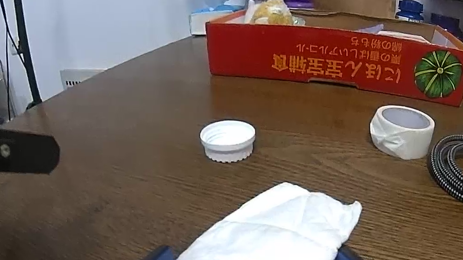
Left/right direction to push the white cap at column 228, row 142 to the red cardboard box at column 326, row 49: right.
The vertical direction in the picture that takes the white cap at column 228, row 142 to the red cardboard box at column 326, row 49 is up.
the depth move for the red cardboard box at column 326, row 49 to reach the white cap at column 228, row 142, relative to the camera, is closer
